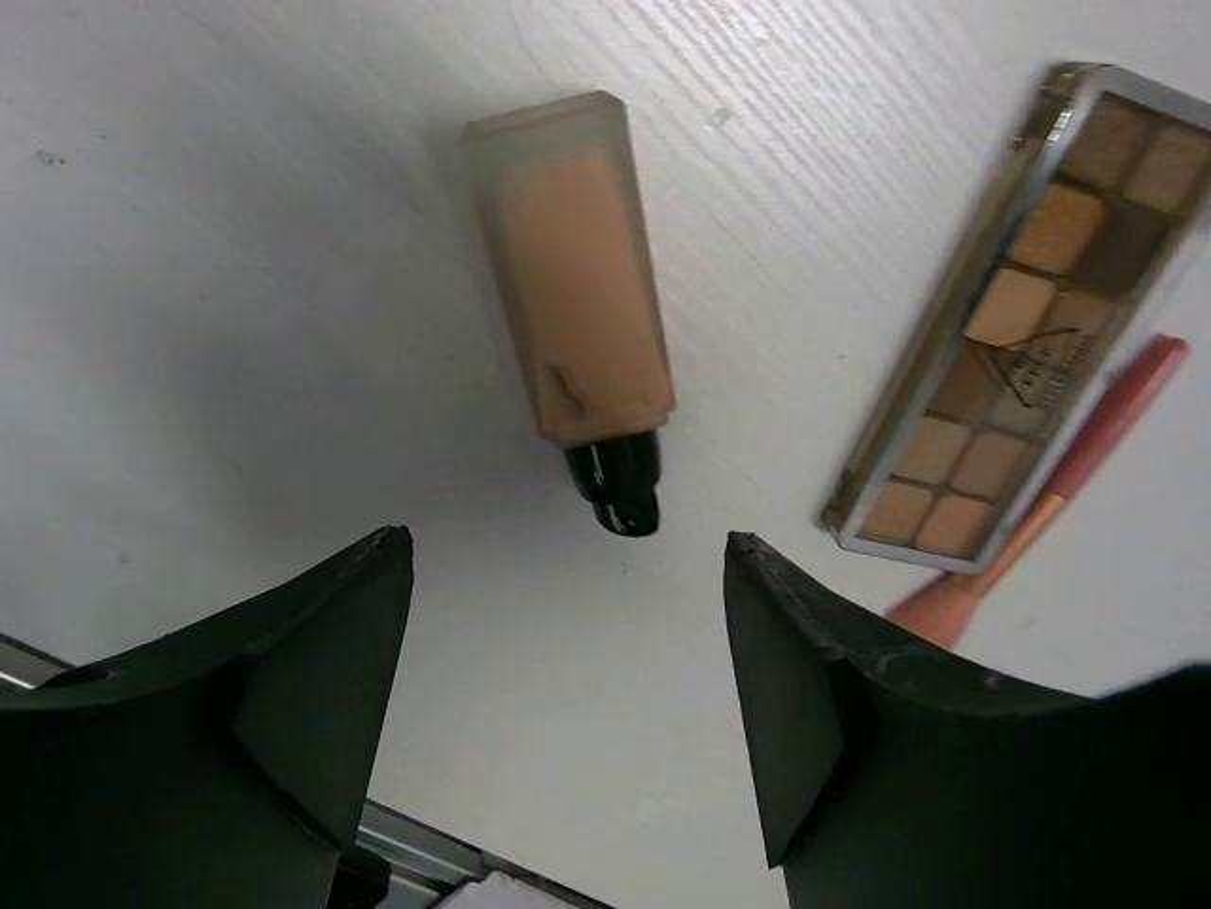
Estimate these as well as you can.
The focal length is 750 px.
x, y, z in centimetres of the brown palette relative to the camera (x right, y down, z forward)?

(12.2, -5.5, 17.9)

Estimate the offset from the camera to the frosted beige bottle in centimetres, expressed along x right, y down, z forward.

(-0.7, -5.7, 14.2)

